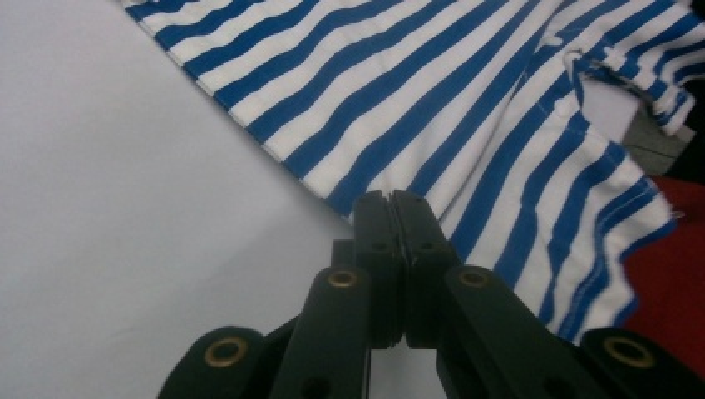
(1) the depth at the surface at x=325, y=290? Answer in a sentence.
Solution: The distance between the lens and the surface at x=325, y=290 is 6.8 cm.
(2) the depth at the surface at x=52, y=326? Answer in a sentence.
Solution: The distance between the lens and the surface at x=52, y=326 is 9.7 cm.
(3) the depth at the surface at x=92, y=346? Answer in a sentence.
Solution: The distance between the lens and the surface at x=92, y=346 is 9.7 cm.
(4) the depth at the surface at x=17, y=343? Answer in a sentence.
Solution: The distance between the lens and the surface at x=17, y=343 is 9.4 cm.
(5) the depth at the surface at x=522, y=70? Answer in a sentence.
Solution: The distance between the lens and the surface at x=522, y=70 is 18.0 cm.
